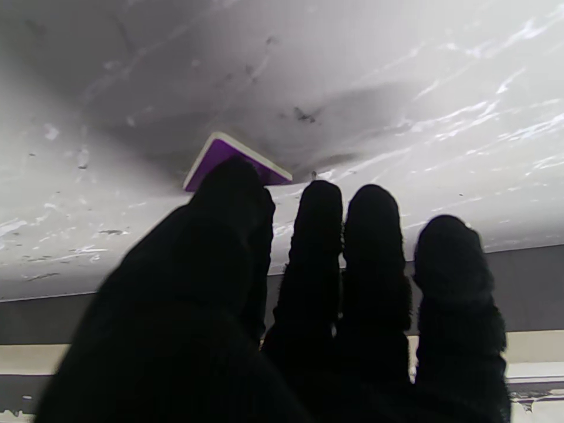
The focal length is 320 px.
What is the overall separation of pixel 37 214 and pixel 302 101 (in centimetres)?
14.8

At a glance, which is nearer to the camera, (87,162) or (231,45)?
(231,45)

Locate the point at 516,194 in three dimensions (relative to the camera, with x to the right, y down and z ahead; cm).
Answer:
(13.8, -1.0, 19.4)

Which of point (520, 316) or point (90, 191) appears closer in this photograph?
point (90, 191)

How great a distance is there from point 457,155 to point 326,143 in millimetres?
60

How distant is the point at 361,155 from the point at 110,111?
8.9cm

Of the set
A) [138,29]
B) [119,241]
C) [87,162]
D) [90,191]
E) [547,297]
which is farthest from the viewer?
[547,297]

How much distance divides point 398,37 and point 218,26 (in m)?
0.041

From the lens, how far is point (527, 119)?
114 mm

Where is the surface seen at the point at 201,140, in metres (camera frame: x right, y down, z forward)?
(-0.027, -0.024, 0.107)

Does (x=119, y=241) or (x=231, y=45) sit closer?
(x=231, y=45)

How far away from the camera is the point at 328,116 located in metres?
0.101

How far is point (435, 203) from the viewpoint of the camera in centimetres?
19.4

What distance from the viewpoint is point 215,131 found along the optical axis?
0.336ft

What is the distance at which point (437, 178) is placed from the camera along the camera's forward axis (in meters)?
0.156

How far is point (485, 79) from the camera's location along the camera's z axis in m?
0.092

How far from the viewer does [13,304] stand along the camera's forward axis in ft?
1.602

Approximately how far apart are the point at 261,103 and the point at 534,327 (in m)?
0.445

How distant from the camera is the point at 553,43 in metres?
0.081

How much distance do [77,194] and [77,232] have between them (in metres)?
0.064

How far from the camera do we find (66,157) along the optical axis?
10.8 cm

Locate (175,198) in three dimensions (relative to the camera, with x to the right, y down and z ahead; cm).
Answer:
(-5.1, -0.6, 15.1)

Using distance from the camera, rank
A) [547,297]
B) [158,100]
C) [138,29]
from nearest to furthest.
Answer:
[138,29] < [158,100] < [547,297]
